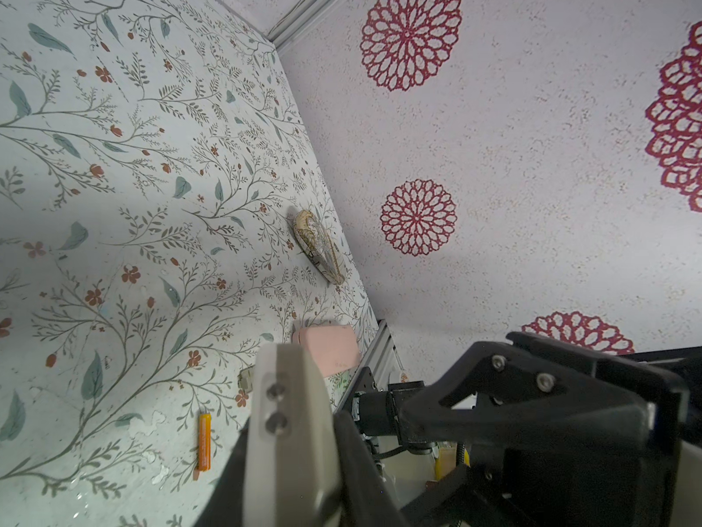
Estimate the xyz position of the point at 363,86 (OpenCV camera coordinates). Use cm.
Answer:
(2.4, -39.5, 71.5)

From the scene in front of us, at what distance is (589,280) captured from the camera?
67.6 centimetres

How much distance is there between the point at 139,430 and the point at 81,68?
31.8 cm

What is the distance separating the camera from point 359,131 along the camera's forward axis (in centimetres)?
74.1

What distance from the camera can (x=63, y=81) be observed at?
225 mm

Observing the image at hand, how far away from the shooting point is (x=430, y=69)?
67.1cm

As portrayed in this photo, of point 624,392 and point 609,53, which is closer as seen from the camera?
point 624,392

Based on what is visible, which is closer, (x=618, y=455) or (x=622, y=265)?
(x=618, y=455)

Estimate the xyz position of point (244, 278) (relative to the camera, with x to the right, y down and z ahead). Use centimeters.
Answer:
(-14.2, 1.9, 36.7)

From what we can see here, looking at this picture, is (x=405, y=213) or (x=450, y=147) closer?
(x=450, y=147)

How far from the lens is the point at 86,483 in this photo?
172 mm

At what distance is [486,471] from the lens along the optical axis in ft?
0.581

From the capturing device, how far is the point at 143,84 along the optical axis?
30.6cm

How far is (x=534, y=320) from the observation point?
2.366ft

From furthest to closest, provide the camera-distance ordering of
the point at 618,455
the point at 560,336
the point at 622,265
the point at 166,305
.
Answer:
the point at 560,336
the point at 622,265
the point at 166,305
the point at 618,455

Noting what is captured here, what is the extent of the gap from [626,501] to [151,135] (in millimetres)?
425

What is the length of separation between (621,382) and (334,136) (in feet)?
2.372

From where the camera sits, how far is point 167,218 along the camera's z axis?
287mm

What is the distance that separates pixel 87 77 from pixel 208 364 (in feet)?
0.959

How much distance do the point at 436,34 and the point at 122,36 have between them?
59.8cm

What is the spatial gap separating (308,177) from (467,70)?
383mm

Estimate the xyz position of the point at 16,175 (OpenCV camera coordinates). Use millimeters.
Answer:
(-245, -61, 177)

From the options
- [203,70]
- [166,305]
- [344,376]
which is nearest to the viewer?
[166,305]
